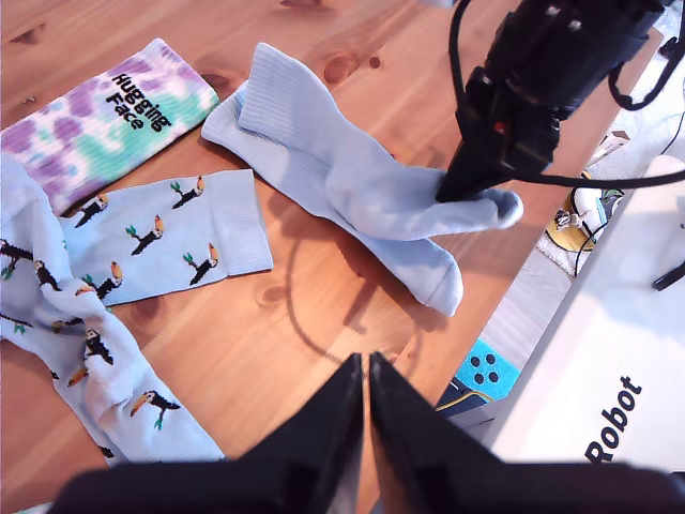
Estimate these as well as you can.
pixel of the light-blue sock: (364, 193)
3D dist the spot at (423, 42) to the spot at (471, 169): 23.6 centimeters
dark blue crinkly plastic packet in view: no
